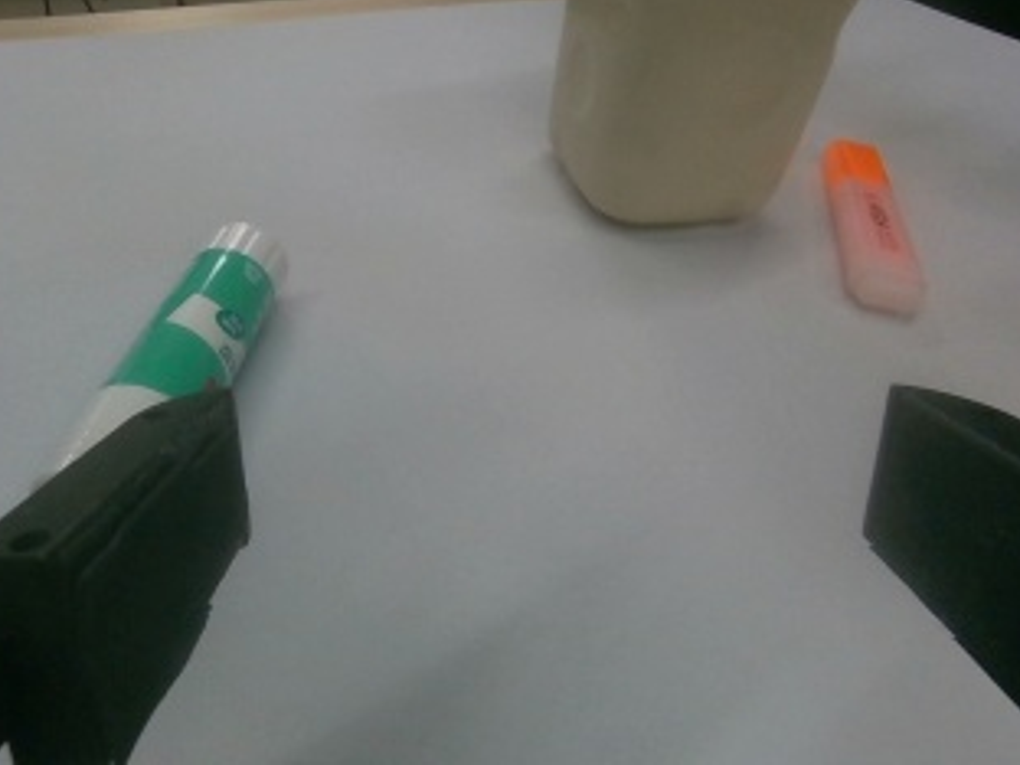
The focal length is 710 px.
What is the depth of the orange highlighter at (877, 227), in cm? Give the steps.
Actual size: about 2.5 cm
Opposite edges: (838, 235), (902, 222)
Size in pixels = sqrt((902 - 838)^2 + (235 - 222)^2) = 65 px
Depth = focal length * actual size / size in pixels = 710 * 2.5 / 65 = 27.3 cm
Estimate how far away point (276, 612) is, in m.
0.153
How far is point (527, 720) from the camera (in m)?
0.142
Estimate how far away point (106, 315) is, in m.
0.212
